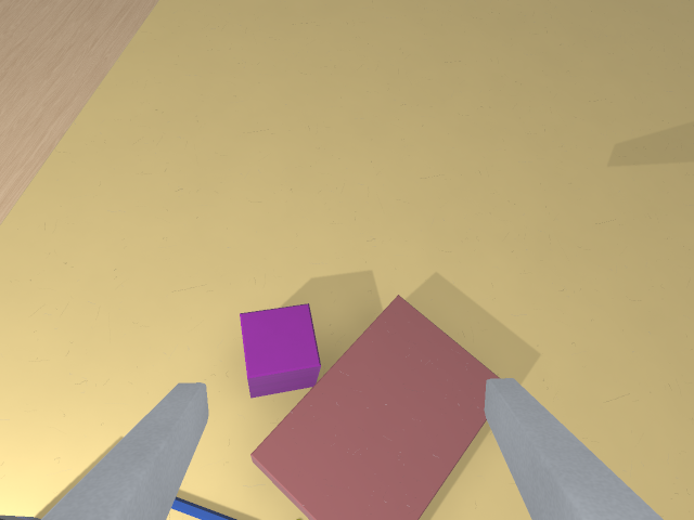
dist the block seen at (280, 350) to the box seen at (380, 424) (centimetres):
8.7
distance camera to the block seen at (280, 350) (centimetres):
34.1
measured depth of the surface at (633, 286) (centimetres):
47.9
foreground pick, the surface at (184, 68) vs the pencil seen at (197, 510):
pencil seen at (197, 510)
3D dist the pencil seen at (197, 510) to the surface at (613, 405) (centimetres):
34.3
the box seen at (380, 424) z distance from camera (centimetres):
34.1
